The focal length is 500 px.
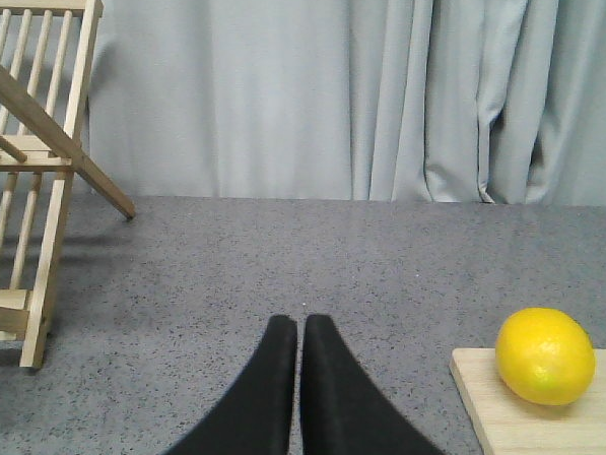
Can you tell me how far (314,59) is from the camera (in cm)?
63.3

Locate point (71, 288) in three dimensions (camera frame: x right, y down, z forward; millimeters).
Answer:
(-238, 63, 521)

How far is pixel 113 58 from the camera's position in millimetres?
618

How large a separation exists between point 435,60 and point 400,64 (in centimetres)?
5.2

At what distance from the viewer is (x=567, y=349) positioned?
0.35 m

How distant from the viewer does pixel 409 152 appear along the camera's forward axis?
68.7cm

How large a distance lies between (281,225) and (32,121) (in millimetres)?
336

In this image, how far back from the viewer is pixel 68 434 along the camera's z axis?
0.37m

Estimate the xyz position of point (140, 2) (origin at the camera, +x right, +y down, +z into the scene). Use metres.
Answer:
(-0.193, -0.268, 0.590)

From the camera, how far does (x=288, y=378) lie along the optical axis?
8.6 cm

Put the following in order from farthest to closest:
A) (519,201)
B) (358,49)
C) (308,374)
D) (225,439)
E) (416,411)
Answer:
1. (519,201)
2. (358,49)
3. (416,411)
4. (308,374)
5. (225,439)

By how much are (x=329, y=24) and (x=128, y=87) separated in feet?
0.88

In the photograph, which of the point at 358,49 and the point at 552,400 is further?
the point at 358,49

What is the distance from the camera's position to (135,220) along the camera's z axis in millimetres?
655

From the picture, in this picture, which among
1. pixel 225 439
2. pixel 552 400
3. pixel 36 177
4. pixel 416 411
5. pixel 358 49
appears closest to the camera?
pixel 225 439

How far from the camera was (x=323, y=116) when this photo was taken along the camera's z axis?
669 mm

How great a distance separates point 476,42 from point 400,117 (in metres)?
0.13

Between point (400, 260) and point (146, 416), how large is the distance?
0.33 metres

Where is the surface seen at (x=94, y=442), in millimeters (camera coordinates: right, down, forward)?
(-147, 151, 363)

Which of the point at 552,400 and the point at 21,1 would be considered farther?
the point at 21,1

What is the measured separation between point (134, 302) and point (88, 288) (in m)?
0.06

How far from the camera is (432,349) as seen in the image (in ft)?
1.49

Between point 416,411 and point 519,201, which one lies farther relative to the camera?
point 519,201
